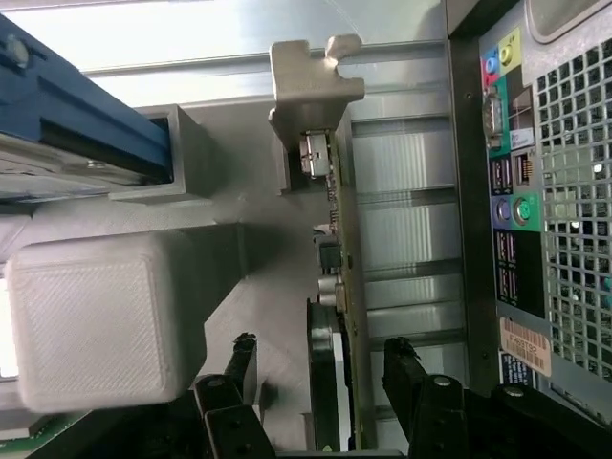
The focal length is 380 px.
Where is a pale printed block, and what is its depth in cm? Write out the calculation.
Location: (104, 321)
Opposite edges: (124, 234), (142, 404)
Size in pixels = sqrt((142 - 124)^2 + (404 - 234)^2) = 171 px
Physical size ≈ 2.8 cm
Depth = focal length * physical size / size in pixels = 380 * 2.8 / 171 = 6.2 cm
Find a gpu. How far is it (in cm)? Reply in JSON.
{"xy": [345, 277], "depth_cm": 12.5}
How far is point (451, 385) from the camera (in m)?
0.10
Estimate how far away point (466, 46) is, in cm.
18.5
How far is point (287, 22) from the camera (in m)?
0.20
